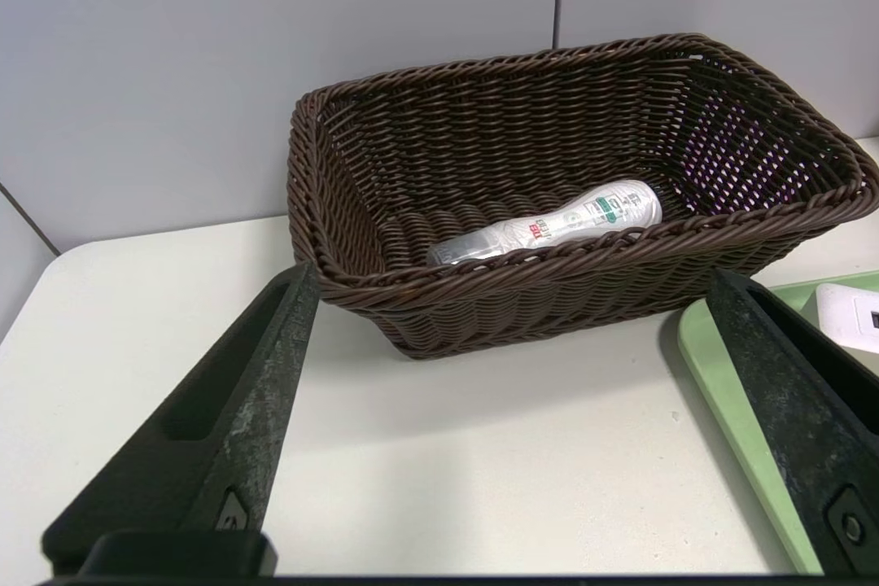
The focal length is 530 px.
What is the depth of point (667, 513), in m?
0.251
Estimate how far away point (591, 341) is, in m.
0.322
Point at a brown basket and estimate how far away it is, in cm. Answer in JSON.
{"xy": [441, 149], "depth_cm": 37.9}
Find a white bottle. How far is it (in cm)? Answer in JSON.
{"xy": [618, 206], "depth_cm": 32.9}
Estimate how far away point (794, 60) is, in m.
0.402
